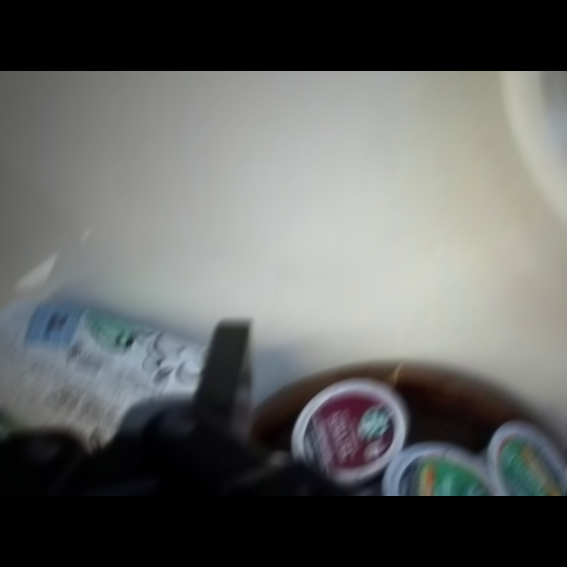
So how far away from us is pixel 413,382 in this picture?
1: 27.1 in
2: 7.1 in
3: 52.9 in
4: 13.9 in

4

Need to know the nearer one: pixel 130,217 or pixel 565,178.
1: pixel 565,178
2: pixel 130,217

1

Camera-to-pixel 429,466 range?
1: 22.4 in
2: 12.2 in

2

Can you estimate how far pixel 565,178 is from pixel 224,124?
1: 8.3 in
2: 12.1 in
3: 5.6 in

3

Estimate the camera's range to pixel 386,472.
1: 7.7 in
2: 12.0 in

2

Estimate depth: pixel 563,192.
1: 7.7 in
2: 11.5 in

2

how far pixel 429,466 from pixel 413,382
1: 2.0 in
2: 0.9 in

1

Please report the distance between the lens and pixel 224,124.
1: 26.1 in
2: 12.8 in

2

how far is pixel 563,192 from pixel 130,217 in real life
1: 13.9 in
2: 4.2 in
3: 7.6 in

3

